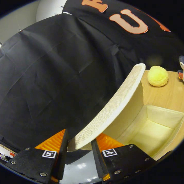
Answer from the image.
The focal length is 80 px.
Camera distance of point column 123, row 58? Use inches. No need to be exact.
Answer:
34 in
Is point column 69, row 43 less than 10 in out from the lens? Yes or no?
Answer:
no
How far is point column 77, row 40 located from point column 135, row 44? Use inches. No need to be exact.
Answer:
23 in
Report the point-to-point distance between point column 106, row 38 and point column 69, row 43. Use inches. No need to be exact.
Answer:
16 in
